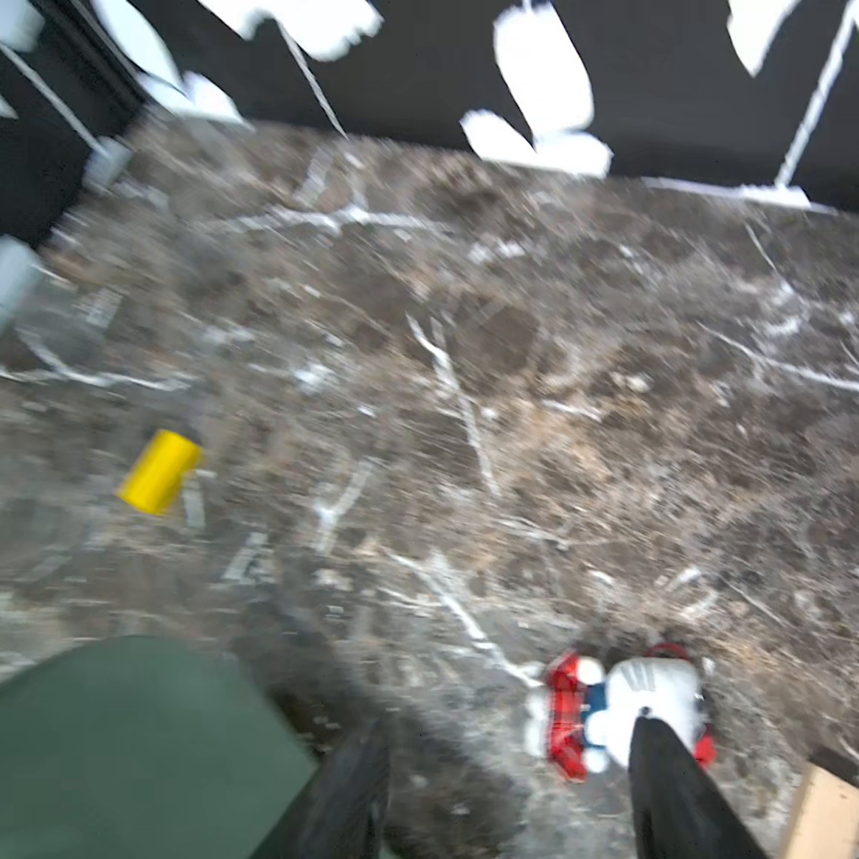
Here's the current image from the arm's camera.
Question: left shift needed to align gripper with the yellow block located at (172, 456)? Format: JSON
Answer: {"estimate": true}

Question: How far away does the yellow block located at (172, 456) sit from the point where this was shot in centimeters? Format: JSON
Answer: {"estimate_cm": 39.6}

